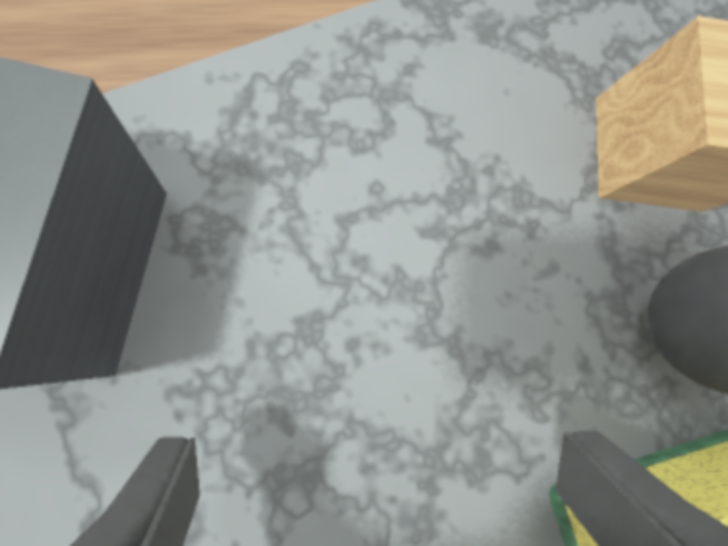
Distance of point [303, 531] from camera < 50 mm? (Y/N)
N
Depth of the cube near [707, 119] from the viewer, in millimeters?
117 mm from the camera.
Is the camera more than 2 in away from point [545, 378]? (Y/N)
Y
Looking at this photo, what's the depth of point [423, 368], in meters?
0.127 m.
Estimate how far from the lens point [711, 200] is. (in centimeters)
It's roughly 14.7 cm from the lens.
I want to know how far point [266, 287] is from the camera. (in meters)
That's 0.122 m.
